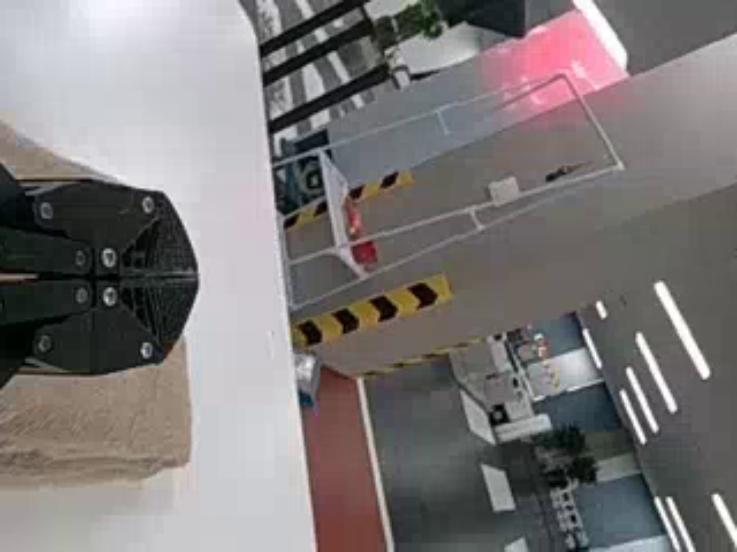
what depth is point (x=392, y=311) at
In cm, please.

225.4

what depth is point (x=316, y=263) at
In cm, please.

241.5

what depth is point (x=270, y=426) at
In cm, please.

45.2

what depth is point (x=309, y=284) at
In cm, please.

238.4

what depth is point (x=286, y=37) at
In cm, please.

202.2

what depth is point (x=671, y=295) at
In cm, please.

562.2

